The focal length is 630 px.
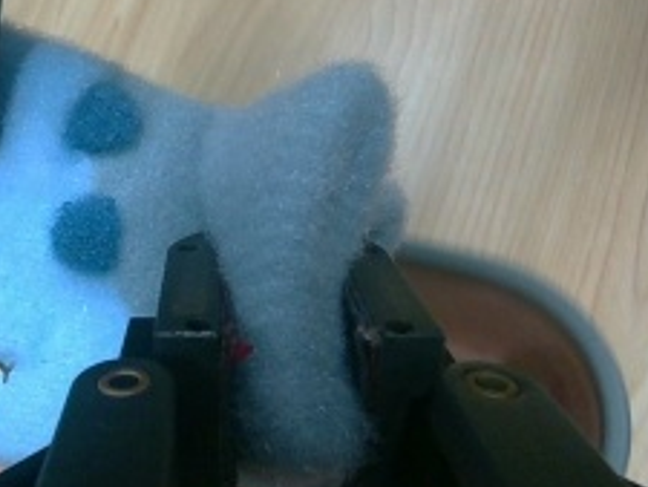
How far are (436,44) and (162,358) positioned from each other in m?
0.24

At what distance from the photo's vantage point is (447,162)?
266mm

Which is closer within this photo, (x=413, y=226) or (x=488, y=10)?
(x=413, y=226)

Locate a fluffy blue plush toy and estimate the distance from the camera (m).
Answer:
[38, 223], 0.094 m

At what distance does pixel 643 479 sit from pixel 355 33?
210mm

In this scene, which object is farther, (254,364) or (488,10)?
(488,10)

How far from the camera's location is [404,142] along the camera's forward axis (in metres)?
0.27

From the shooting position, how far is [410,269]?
0.562 feet

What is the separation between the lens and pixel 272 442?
0.263 feet

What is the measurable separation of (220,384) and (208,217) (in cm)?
3.0

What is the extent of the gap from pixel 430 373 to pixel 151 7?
13.04 inches

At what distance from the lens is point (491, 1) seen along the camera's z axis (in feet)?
0.93

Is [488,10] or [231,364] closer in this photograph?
[231,364]

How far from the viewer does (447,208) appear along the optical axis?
0.26 m

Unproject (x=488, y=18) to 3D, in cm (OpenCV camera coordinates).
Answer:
(6.7, -9.4, 28.2)

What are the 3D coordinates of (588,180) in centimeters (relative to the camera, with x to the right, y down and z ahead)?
(9.4, -2.3, 24.8)

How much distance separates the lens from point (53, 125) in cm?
9.3

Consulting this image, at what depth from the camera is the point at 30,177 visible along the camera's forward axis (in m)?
0.09
